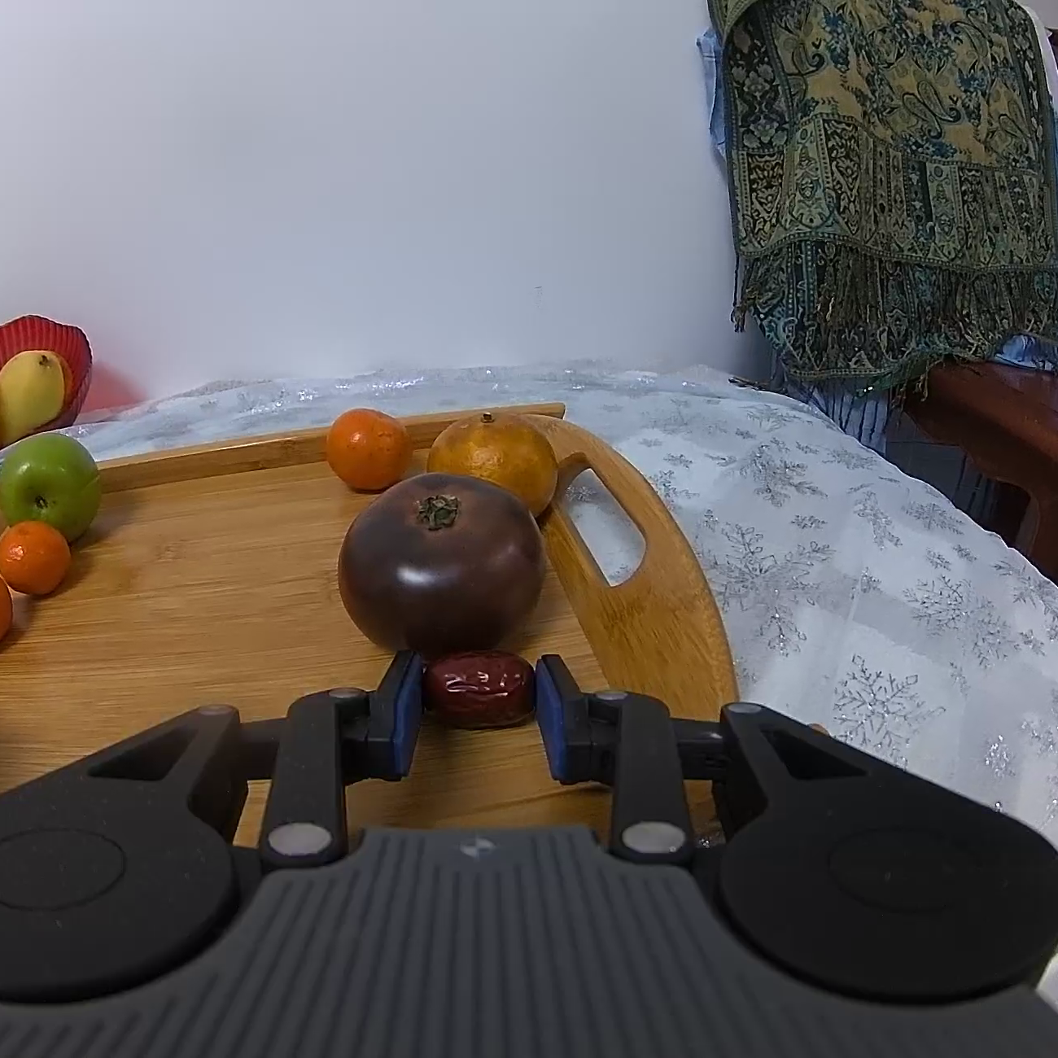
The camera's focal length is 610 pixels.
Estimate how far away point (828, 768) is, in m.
0.071
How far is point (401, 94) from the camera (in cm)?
50.0
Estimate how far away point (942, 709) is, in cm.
16.2
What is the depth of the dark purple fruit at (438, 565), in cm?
18.5
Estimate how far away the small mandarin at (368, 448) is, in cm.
29.0
